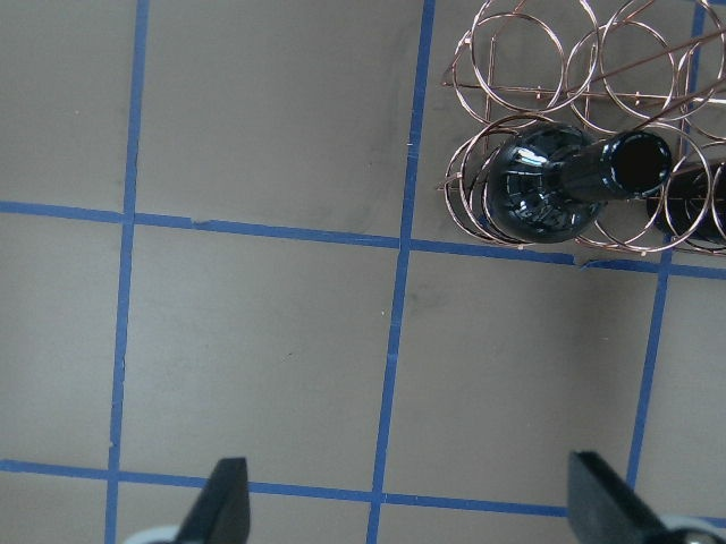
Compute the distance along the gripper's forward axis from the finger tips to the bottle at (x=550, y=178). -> 130 mm or so.
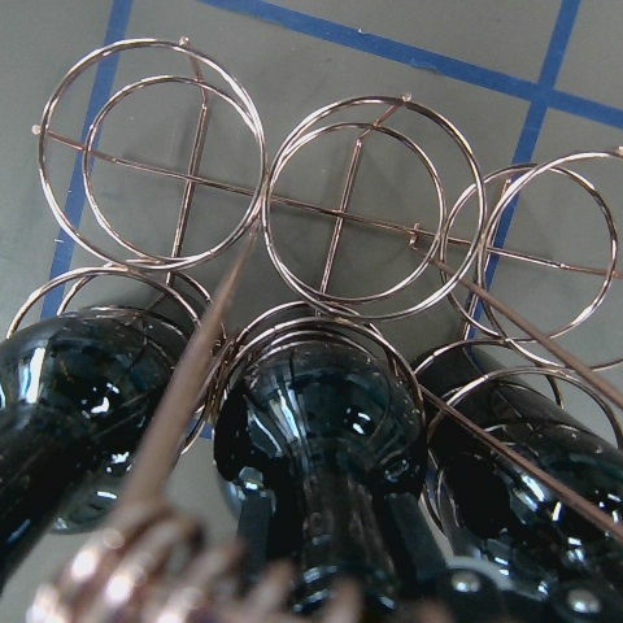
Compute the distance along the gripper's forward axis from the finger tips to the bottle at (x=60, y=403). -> 14 mm or so.
